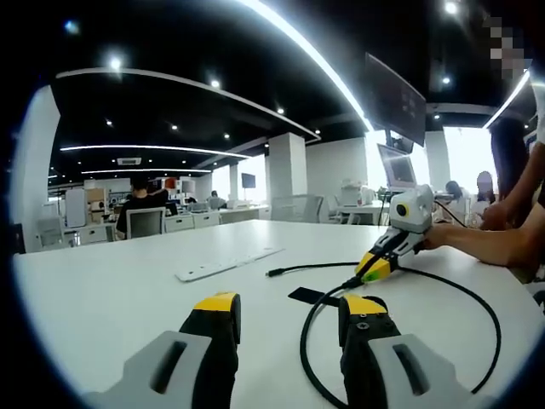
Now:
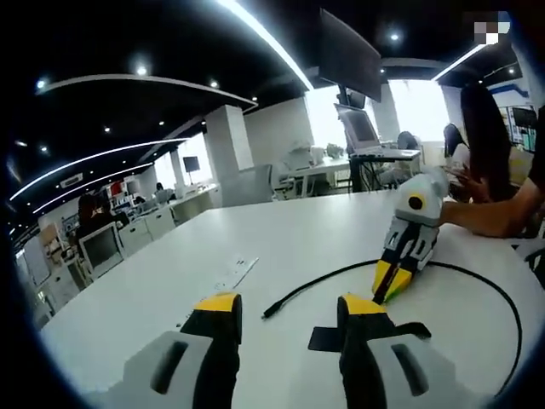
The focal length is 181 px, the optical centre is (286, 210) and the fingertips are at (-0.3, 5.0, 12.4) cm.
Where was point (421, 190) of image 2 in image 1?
[407, 200]
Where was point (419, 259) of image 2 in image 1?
[399, 254]
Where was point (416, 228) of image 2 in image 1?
[405, 235]
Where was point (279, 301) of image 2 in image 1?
[283, 268]
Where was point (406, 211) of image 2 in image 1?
[397, 219]
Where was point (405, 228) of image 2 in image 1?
[396, 234]
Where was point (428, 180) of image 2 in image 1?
[415, 193]
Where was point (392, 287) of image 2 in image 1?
[370, 270]
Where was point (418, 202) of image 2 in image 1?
[403, 209]
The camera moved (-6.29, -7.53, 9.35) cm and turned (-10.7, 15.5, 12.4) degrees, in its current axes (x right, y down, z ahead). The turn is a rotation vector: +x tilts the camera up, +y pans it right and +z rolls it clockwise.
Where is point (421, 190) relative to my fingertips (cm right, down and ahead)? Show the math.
Same point in image 1: (407, 200)
Lens distortion: too large to triangulate
Depth by eye ≈ 18.9 cm
Right of the camera ≈ 18.1 cm
Down from the camera ≈ -2.7 cm
From the fingertips = (right, down, depth) − fingertips = (18.1, -2.7, 18.9) − (-0.3, 5.0, 12.4) = (18.4, -7.7, 6.5) cm
Between the fingers? no
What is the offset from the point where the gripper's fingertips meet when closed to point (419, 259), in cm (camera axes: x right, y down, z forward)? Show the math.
Same point in image 1: (399, 254)
Lens distortion: too large to triangulate
Depth by eye ≈ 18.5 cm
Right of the camera ≈ 17.7 cm
Down from the camera ≈ 6.5 cm
From the fingertips = (right, down, depth) − fingertips = (17.7, 6.5, 18.5) − (-0.3, 5.0, 12.4) = (18.0, 1.5, 6.1) cm
Between the fingers? no
